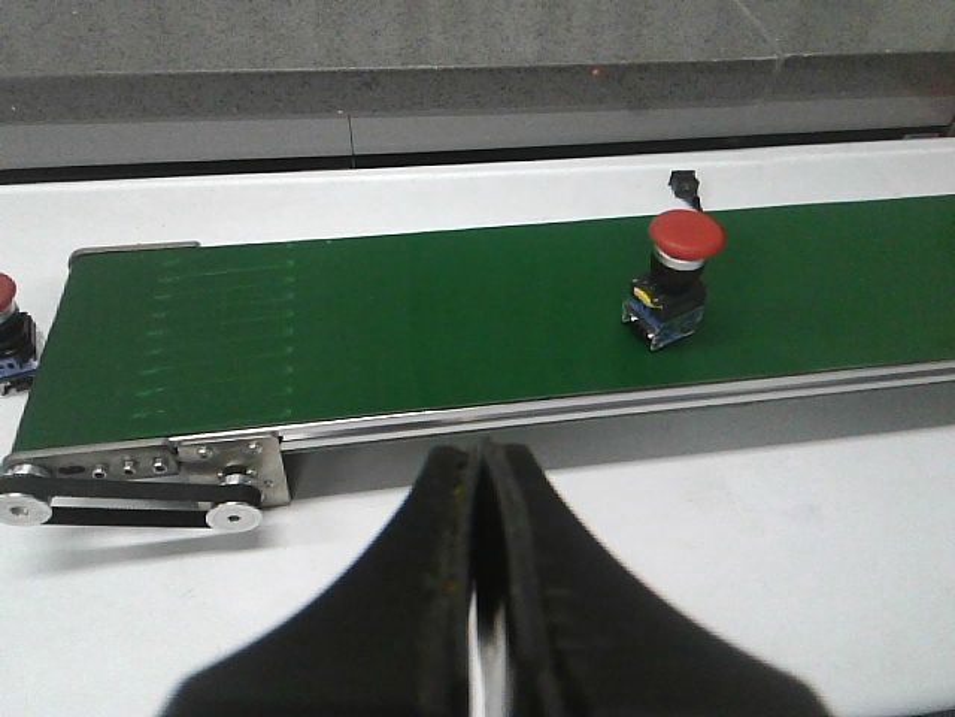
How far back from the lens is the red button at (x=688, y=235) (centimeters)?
38.0 centimeters.
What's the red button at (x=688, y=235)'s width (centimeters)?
3.8 centimeters.
